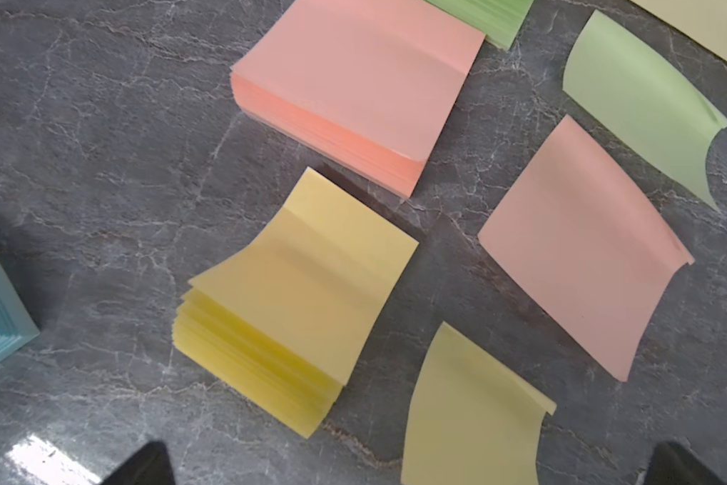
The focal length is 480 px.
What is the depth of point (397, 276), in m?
0.190
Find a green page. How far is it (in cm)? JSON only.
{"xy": [621, 81], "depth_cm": 22.1}
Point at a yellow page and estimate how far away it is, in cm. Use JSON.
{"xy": [479, 412], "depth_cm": 18.5}
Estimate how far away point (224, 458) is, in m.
0.175
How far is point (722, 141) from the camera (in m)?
0.228
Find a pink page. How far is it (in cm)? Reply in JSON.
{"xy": [578, 236], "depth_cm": 19.9}
